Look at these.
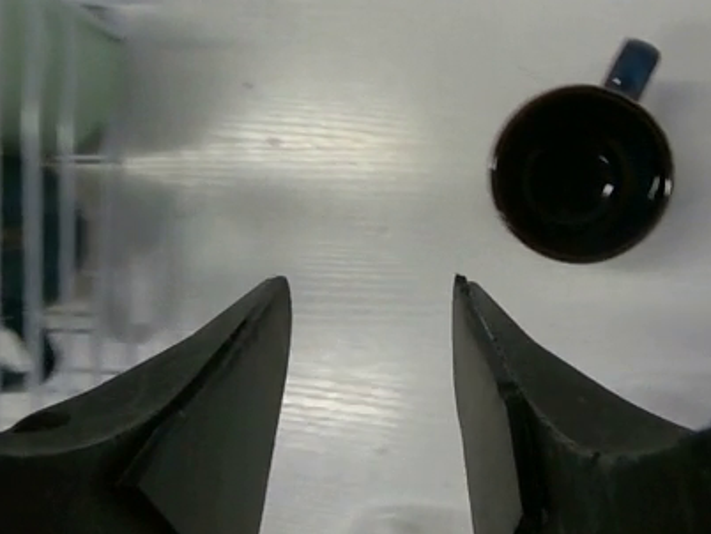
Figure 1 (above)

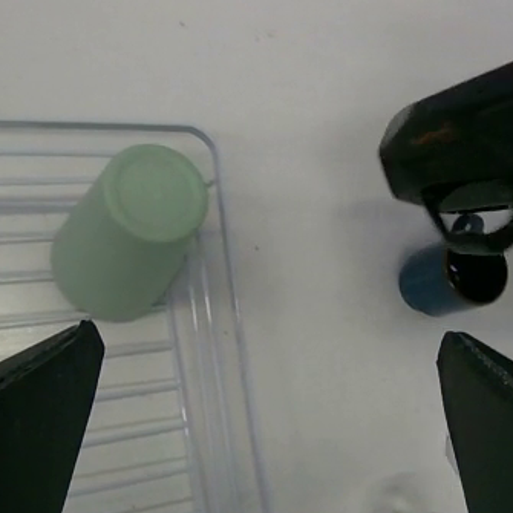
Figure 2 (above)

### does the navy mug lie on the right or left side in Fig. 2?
right

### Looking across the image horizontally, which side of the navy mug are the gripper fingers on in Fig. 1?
left

